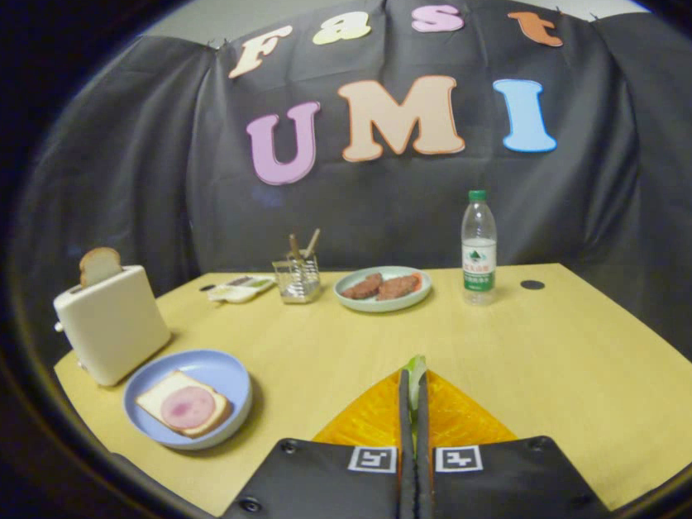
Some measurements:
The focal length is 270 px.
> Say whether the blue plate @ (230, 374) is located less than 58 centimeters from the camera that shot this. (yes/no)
yes
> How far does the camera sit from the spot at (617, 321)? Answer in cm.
26.9 centimeters
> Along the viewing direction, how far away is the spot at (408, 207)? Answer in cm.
80.3 centimeters
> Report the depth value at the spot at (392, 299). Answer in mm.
513 millimeters
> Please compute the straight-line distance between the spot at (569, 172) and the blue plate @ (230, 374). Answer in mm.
972 millimeters
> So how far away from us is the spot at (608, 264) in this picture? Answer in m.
0.573 meters
